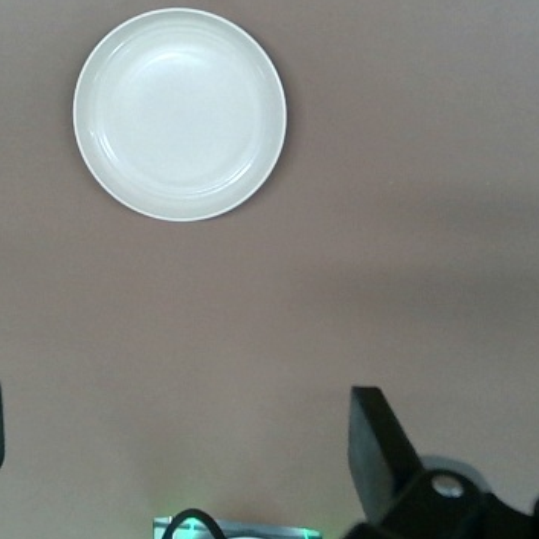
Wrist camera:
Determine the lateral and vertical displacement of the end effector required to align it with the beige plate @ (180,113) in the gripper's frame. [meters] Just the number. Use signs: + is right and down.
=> [-0.023, -0.080]
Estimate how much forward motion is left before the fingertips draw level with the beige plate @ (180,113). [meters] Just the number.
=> 0.418
